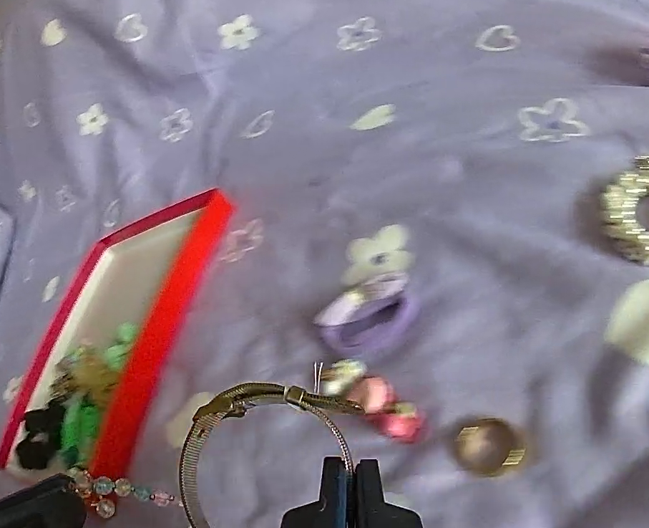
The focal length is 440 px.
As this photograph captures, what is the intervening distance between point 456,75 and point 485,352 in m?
0.257

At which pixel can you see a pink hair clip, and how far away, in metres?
(391,415), 0.165 metres

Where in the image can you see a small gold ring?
(488, 445)

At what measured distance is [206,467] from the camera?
0.684 feet

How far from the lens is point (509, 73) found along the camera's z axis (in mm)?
304

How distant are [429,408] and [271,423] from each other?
0.083m

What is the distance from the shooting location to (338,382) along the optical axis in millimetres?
199

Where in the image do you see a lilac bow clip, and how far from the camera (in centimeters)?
[370, 315], 21.1 centimeters

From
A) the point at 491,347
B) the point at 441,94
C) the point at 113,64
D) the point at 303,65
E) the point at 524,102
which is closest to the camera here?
the point at 491,347

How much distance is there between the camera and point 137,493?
0.221 m

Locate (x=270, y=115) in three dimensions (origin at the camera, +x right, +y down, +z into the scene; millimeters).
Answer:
(-56, -156, 440)

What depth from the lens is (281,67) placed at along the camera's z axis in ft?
1.521

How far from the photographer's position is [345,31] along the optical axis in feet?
1.415

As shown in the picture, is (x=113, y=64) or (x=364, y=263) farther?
(x=113, y=64)

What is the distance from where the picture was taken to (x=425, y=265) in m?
0.223

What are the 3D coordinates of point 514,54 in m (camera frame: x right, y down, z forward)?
(0.153, -0.184, 0.317)

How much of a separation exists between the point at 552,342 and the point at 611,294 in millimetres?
34

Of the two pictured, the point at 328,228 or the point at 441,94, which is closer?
the point at 328,228

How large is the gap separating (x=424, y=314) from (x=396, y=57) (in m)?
0.296

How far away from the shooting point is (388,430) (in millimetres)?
163
